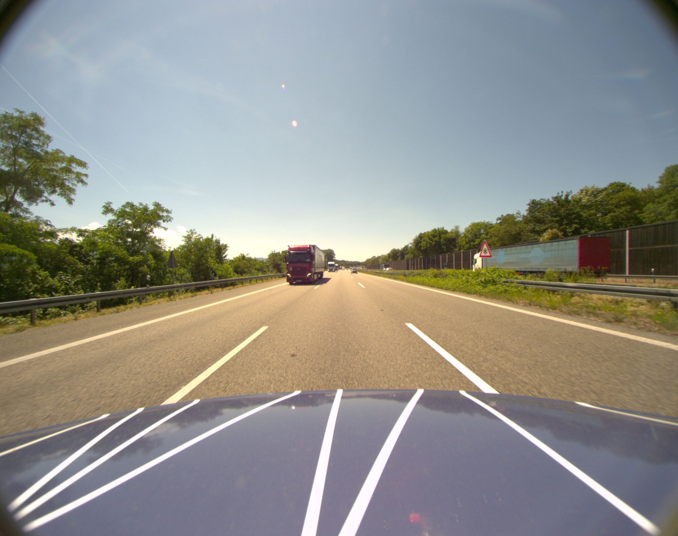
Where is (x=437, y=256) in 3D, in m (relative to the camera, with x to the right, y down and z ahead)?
(28.96, -4.07, 70.93)

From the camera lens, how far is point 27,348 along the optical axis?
18.1ft

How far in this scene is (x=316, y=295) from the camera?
14104 mm

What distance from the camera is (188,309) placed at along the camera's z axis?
10.5 meters

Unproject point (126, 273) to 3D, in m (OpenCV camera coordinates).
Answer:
(-12.39, 0.15, 13.82)

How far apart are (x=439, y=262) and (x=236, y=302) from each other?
2638 inches

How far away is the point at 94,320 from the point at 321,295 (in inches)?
384

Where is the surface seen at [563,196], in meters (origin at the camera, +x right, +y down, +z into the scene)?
(32.37, -10.68, 34.53)

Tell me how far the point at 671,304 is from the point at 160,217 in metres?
24.4

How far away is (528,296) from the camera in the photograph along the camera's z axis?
956cm

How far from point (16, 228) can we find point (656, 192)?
6440 cm

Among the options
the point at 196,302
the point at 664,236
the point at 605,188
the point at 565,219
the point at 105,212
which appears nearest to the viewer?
the point at 196,302

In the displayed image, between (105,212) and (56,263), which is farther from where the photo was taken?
(105,212)

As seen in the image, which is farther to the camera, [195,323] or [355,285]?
[355,285]

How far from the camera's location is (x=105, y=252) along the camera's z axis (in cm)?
1182

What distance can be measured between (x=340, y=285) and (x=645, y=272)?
28428mm

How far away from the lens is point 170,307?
1103 centimetres

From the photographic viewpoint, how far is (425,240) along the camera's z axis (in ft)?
261

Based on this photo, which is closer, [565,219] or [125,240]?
[125,240]

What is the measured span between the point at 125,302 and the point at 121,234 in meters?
5.29

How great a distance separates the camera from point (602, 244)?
18.4 m

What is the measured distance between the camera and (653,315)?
626 cm

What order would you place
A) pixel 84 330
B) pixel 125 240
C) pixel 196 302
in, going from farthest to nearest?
1. pixel 125 240
2. pixel 196 302
3. pixel 84 330
